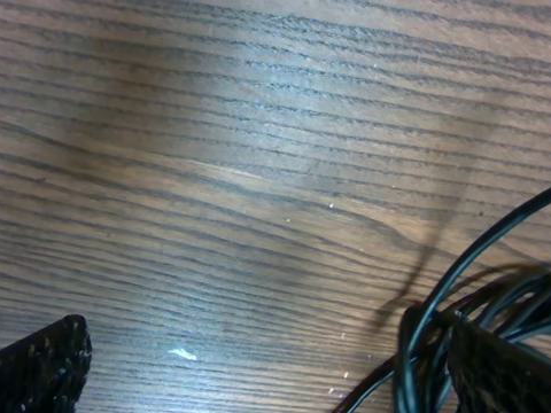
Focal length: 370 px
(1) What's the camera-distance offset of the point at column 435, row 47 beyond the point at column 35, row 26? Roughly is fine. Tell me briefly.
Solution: Something like 3 cm.
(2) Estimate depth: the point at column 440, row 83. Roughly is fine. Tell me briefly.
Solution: I'd say 16 cm.
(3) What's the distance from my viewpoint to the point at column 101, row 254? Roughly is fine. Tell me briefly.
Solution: Close to 14 cm.
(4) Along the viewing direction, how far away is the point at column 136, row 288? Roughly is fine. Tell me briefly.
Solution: That's 15 cm.
